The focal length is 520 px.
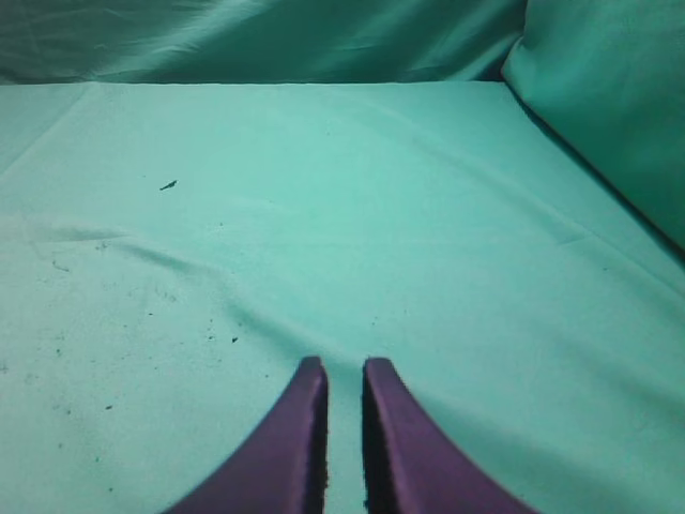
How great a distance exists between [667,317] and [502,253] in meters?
0.108

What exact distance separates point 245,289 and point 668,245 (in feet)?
1.006

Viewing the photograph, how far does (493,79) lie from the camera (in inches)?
28.16

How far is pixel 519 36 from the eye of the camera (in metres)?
0.692

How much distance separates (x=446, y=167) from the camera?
488 mm

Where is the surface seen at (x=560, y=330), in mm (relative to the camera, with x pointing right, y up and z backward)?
(130, -56, -319)

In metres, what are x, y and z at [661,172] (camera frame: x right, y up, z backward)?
(0.237, 0.048, -0.397)

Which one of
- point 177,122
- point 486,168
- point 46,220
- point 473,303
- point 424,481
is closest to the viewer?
point 424,481

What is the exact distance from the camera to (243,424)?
0.877ft

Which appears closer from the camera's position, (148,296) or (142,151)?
(148,296)

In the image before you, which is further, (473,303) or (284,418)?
(473,303)

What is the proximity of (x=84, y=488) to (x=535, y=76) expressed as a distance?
0.587 metres

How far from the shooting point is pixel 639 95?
0.426 meters

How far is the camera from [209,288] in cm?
35.2

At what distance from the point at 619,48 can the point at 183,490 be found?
1.531 feet

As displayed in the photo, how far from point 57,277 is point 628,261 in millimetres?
396

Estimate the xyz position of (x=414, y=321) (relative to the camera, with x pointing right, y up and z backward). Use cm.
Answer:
(4.3, -5.2, -32.6)

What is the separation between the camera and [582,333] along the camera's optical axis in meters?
0.317

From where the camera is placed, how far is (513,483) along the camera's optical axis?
0.794ft

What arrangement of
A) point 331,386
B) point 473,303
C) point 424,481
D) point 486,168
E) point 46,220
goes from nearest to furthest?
1. point 424,481
2. point 331,386
3. point 473,303
4. point 46,220
5. point 486,168

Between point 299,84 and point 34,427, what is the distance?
50.5cm

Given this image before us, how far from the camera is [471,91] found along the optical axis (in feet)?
2.125

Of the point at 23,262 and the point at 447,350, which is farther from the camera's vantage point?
the point at 23,262
